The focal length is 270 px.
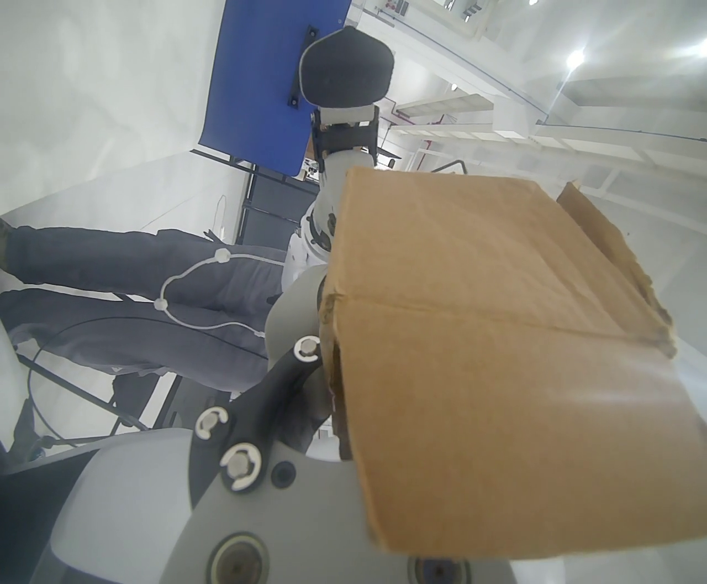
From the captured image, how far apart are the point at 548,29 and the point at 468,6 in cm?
143.1

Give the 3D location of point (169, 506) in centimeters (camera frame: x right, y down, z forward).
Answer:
(-20.0, 24.7, 28.6)

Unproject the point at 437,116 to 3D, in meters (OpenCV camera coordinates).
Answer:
(2.422, -4.521, 6.662)

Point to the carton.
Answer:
[496, 332]

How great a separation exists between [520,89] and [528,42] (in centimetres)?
77.5

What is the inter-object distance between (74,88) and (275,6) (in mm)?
422

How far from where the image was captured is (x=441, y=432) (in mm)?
59

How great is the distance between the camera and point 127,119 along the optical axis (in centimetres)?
26.0

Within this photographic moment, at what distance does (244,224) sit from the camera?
13.872 feet

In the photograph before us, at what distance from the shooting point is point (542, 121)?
497.2 cm

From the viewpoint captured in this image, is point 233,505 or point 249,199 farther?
point 249,199

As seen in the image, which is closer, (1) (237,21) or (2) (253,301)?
(1) (237,21)

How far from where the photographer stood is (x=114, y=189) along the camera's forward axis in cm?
121.3

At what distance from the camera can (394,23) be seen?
13.811 feet

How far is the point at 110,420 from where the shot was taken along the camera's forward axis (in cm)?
140.1

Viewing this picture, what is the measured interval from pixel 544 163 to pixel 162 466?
7081 millimetres

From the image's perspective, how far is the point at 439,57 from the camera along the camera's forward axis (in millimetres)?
4430

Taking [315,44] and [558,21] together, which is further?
[558,21]
